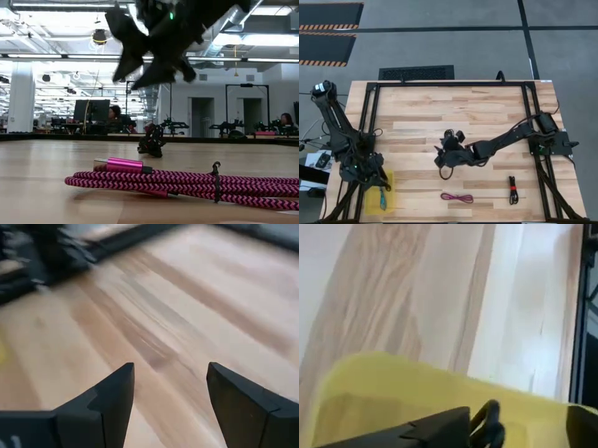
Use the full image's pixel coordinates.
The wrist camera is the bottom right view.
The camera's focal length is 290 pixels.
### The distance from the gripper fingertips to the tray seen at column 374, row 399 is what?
Around 105 millimeters.

